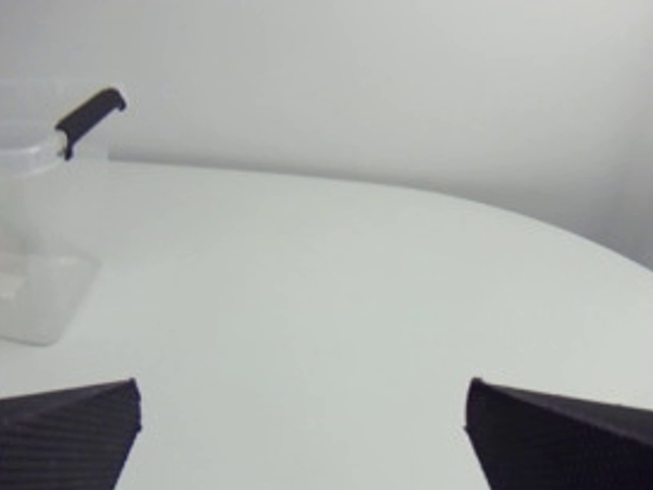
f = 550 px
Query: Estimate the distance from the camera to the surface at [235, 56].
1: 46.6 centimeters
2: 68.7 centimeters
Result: 2: 68.7 centimeters
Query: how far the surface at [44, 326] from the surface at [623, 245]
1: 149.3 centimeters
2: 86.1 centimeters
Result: 2: 86.1 centimeters
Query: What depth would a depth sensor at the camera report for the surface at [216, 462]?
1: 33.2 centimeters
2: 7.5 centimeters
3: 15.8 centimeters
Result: 1: 33.2 centimeters
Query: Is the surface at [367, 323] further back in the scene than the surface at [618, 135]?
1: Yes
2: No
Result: 2: No
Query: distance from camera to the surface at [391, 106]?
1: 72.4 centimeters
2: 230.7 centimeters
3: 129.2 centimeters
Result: 1: 72.4 centimeters
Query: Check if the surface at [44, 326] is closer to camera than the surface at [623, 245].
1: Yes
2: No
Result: 1: Yes
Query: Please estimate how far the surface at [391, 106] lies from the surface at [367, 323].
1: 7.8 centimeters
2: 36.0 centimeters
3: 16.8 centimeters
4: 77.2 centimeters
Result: 2: 36.0 centimeters
